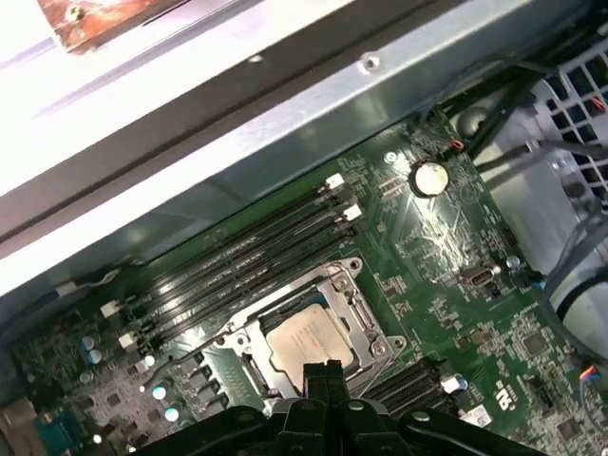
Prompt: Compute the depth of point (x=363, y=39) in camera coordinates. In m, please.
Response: approx. 0.082 m

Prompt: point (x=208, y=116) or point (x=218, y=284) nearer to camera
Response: point (x=208, y=116)

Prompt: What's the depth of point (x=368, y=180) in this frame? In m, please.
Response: approx. 0.233 m

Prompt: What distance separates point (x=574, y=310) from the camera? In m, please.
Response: approx. 0.249 m

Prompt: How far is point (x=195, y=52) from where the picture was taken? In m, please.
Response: approx. 0.255 m

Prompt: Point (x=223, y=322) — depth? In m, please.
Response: approx. 0.229 m

